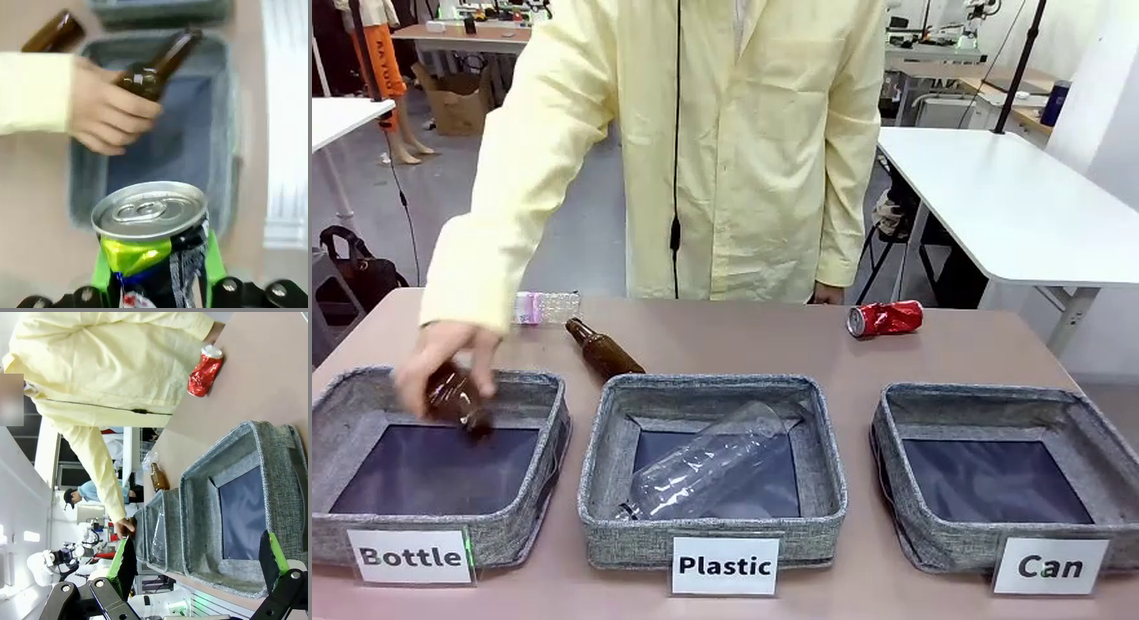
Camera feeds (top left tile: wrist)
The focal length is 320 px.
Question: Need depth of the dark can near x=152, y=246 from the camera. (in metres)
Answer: 0.118

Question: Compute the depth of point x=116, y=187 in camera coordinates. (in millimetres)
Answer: 497

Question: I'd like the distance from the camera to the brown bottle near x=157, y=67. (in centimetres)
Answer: 33.1

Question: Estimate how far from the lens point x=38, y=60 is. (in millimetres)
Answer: 319

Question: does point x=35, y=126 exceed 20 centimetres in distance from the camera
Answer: Yes.

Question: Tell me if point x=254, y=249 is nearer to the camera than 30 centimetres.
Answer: No.

